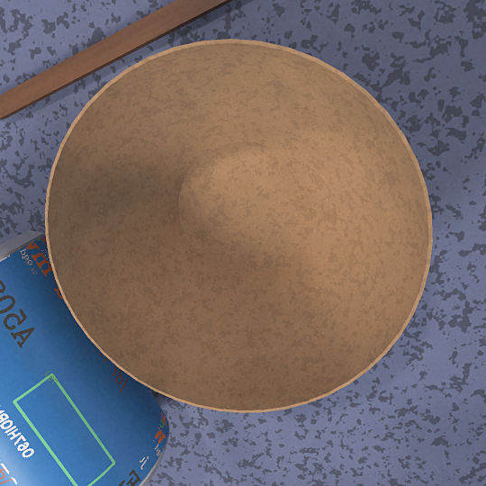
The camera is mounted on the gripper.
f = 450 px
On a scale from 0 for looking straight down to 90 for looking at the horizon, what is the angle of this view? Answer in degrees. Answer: 19 deg.
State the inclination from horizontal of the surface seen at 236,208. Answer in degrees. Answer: 0 deg.
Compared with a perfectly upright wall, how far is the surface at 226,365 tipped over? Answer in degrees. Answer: 26 deg.
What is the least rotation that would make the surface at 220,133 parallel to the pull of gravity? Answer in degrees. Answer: 44 deg.
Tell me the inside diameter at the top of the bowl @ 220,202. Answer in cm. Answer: 11.7 cm.
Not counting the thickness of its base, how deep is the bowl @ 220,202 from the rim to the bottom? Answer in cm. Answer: 5.2 cm.
